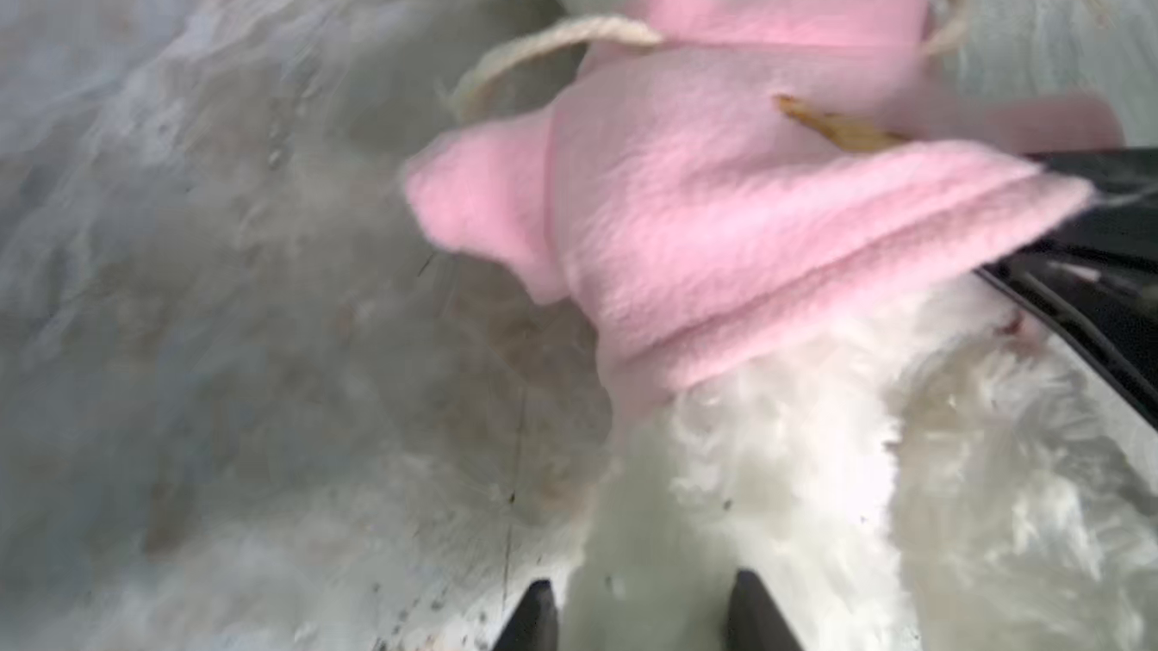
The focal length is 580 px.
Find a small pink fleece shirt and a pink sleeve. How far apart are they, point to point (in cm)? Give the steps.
Small pink fleece shirt: pixel (662, 203), depth ~ 10.2 cm
Pink sleeve: pixel (477, 189), depth ~ 11.6 cm
Gap in the image plane ~ 3.7 cm
Depth gap = 11.6 - 10.2 = 1.4 cm
Straight-line distance = sqrt(gap in the image plane**2 + depth gap**2) = sqrt(3.7**2 + 1.4**2) = 4.0 cm
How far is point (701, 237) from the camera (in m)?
0.102
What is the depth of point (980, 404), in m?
0.120
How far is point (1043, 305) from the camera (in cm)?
11.8
